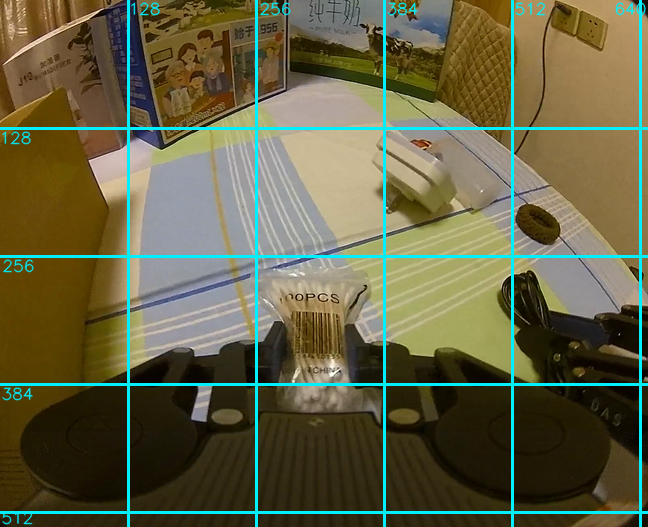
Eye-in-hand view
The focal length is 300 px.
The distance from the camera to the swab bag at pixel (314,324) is 14 cm.
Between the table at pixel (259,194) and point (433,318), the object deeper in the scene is the table at pixel (259,194).
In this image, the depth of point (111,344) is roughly 16 cm.
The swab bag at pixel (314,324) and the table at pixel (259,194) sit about 15 cm from each other.
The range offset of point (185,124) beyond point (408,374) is 23 cm.
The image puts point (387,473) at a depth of 4 cm.
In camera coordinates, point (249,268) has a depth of 20 cm.
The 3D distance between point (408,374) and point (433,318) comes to 12 cm.
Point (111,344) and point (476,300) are 25 cm apart.
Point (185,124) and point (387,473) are 37 cm apart.
